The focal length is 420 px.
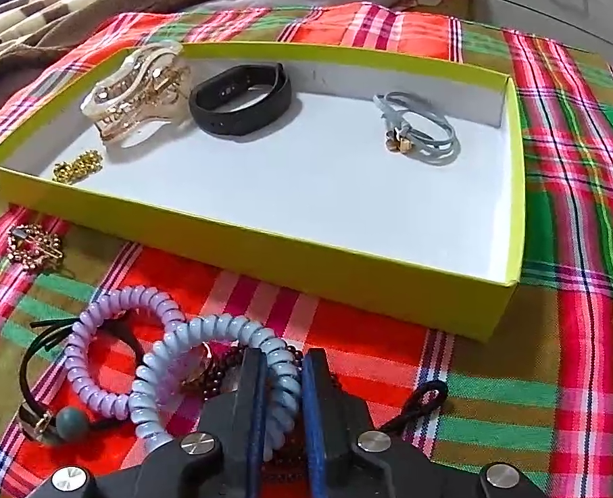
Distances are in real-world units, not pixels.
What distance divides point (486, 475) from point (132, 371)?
12.4cm

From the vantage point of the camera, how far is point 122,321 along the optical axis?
15.2 centimetres

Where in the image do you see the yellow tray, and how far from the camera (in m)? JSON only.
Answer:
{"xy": [257, 244], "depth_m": 0.139}

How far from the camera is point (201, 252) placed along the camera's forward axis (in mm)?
160

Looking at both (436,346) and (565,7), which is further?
(565,7)

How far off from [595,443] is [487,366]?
0.052 metres

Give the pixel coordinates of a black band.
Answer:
[243,102]

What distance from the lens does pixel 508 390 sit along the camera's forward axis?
0.126 meters

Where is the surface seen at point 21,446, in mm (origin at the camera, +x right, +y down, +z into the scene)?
(-105, 74, 116)

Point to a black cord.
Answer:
(47, 338)

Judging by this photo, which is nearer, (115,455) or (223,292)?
(115,455)

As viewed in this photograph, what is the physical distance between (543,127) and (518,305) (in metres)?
0.139

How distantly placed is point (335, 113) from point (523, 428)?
189mm

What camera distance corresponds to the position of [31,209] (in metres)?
0.204

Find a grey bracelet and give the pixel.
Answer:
[419, 132]

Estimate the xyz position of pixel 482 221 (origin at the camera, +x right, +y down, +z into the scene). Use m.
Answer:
(0.078, -0.012, 0.172)

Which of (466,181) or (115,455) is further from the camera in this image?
(466,181)

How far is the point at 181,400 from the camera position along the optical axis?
131mm

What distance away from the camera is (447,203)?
0.181 metres

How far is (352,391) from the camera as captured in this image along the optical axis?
5.19 inches

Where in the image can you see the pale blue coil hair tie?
(169, 361)

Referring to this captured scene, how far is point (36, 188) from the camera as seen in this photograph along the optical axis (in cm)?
17.5

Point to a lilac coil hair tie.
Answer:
(111, 345)
